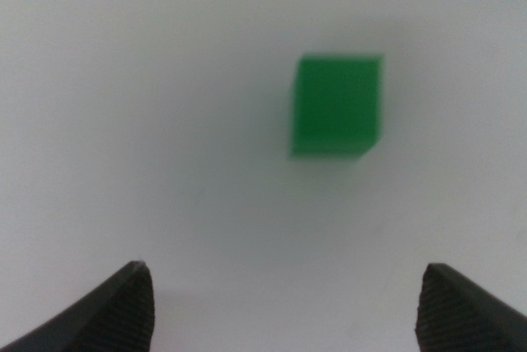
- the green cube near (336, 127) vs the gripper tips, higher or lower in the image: higher
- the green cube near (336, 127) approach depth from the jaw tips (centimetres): 13.7
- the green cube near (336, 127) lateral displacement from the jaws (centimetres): right 3.4
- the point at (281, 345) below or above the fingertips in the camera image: below
